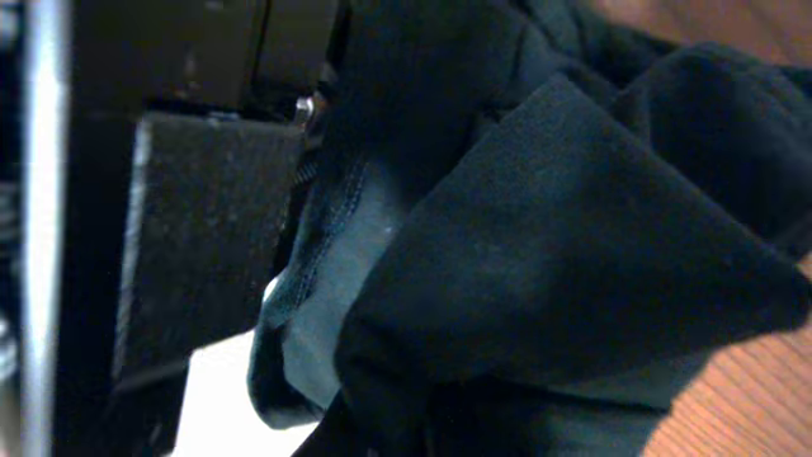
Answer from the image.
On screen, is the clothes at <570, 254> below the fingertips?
no
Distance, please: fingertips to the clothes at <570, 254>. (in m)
0.047 m
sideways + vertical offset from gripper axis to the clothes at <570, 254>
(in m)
right: 0.037 m, then up: 0.028 m
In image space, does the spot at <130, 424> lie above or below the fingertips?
below
